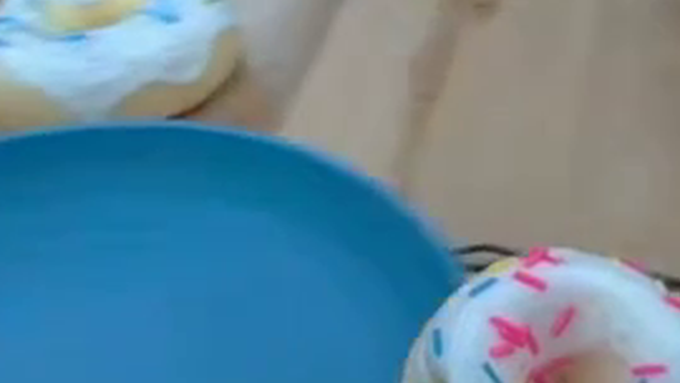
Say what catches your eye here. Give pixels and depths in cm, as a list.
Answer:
- dark blue plate (61, 293): 20.0 cm

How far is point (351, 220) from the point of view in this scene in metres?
0.177

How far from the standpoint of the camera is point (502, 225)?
215 millimetres

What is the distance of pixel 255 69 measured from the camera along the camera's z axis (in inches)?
11.73

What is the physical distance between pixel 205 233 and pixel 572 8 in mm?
170

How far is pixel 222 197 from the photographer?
0.200m

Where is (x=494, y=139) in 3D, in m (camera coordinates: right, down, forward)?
(0.047, -0.015, 0.244)

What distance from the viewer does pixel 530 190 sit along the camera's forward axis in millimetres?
224

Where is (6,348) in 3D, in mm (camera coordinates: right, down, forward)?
(-72, 35, 194)

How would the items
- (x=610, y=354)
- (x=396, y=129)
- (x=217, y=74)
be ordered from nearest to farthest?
(x=610, y=354), (x=396, y=129), (x=217, y=74)

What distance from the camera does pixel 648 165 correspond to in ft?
0.730

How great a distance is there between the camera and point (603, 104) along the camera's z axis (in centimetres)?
24.8

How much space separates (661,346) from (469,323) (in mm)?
24

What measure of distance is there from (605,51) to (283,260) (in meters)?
0.147

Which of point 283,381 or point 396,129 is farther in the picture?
point 396,129

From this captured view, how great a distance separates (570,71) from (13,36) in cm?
17.5

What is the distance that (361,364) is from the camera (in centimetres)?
15.9
